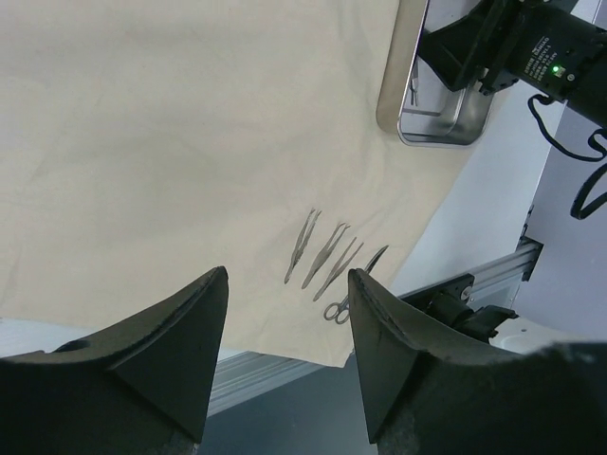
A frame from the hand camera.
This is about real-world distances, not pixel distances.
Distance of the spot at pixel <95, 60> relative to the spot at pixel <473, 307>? 29.8 inches
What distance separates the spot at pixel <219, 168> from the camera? 14.1 inches
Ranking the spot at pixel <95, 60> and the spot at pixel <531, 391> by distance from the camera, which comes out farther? The spot at pixel <95, 60>
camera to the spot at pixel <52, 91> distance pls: 10.6 inches
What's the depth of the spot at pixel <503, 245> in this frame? 28.1 inches
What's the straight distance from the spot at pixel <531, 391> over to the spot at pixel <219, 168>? 13.6 inches
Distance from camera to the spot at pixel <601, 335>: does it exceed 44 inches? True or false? False
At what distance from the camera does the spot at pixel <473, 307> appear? 29.9 inches
